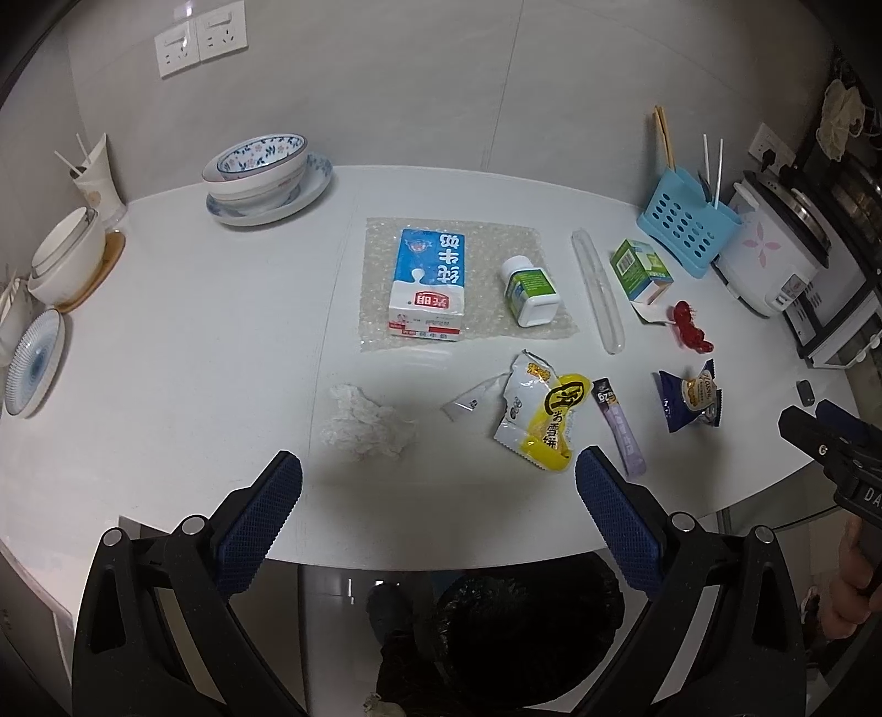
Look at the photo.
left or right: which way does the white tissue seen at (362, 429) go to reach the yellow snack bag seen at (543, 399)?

right

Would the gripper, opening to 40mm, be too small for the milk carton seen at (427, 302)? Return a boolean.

true

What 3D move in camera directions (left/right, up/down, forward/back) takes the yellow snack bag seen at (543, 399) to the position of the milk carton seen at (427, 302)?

left 105mm; up 84mm; back 13mm

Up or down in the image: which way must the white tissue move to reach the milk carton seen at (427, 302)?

up

